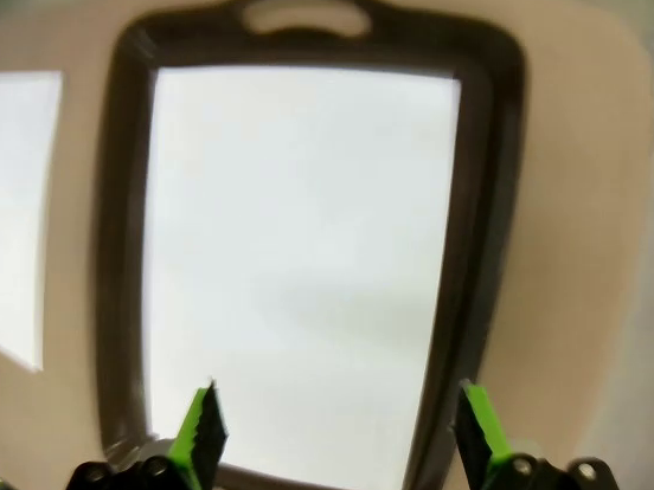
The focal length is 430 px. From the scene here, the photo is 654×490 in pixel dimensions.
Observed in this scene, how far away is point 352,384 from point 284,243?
0.11m

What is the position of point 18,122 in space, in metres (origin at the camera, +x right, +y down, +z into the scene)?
(-0.305, -0.125, 0.333)

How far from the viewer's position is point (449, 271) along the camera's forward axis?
0.878 ft

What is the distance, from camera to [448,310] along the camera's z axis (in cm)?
27.0

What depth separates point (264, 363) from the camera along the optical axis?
0.984 ft

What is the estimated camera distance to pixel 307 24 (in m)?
0.26

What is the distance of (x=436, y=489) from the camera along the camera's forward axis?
0.28 m

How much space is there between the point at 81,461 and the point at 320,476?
0.880 feet

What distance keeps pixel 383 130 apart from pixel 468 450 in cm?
20.5

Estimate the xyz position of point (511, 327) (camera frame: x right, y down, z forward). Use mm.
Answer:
(123, 54, 265)

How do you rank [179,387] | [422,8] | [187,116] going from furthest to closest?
[179,387] → [187,116] → [422,8]

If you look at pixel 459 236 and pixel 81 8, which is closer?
pixel 459 236

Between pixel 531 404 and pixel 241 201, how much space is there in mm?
251

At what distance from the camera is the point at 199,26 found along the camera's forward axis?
26.9 cm

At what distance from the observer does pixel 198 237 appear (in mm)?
300

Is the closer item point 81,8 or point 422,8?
point 422,8

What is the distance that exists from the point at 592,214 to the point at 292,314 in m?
0.22

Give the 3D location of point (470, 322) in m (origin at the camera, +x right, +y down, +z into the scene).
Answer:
(0.093, 0.050, 0.263)

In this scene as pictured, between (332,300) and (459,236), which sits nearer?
(459,236)

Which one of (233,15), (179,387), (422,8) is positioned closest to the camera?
(422,8)

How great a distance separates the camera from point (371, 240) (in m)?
0.28

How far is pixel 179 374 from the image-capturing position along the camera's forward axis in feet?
1.04

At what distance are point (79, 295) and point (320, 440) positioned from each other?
241mm
